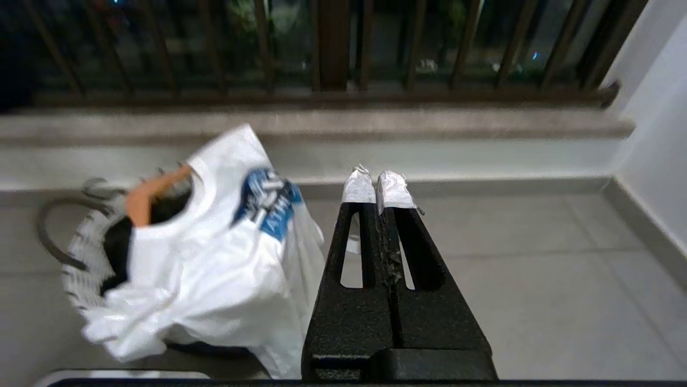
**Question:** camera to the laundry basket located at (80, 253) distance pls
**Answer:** 0.582m

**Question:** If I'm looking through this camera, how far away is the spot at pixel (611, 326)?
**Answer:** 0.804m

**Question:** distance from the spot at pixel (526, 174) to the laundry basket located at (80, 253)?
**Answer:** 1.109m

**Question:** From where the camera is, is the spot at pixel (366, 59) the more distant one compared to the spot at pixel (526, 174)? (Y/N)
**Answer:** N

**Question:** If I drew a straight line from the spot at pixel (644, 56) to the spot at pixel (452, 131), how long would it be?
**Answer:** 0.484m

